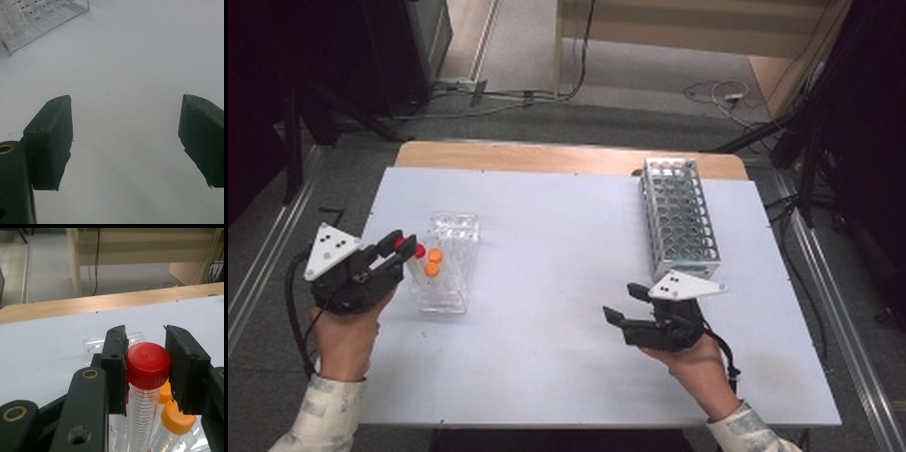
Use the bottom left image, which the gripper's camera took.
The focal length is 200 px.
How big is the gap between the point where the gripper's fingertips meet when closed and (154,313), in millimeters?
340

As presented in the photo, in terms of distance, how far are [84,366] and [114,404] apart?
0.235 metres

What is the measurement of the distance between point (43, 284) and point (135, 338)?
194.3 cm

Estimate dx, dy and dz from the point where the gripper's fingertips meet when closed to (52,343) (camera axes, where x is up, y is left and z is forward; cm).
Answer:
(-0.4, 11.7, 24.2)

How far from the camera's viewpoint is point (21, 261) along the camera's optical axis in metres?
2.421

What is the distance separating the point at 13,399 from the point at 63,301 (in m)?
0.283

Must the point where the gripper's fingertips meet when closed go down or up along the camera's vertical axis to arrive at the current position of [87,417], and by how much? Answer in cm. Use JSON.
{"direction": "down", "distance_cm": 1.8}

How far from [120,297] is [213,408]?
1.539ft

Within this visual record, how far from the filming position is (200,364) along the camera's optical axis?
0.075 metres

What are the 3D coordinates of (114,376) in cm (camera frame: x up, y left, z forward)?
(-1.4, -0.1, 8.0)

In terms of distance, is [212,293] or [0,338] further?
[212,293]

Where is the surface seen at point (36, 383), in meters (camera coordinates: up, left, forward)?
(-0.061, 0.104, 0.289)

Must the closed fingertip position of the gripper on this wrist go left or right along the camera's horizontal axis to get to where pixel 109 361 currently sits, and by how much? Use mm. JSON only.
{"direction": "left", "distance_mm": 18}

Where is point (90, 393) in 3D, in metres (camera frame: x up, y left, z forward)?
(-0.017, 0.006, 0.063)

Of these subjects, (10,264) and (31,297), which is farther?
(10,264)

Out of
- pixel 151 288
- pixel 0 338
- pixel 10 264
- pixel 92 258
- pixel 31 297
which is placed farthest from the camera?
pixel 10 264

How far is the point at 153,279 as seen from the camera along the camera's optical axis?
7.177 ft

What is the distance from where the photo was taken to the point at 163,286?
2072mm

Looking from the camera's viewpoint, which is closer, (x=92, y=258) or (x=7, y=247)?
(x=92, y=258)

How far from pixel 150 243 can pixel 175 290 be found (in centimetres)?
109.8

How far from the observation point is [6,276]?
2.088 m

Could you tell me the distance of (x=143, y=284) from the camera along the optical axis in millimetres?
2092

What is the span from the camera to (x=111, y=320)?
412 millimetres

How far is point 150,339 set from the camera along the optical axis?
0.369m

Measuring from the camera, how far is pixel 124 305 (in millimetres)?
495

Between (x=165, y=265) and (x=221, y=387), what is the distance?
8.917ft

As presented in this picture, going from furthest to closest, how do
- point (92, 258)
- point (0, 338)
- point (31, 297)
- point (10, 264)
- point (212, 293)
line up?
point (10, 264) > point (31, 297) > point (92, 258) > point (212, 293) > point (0, 338)
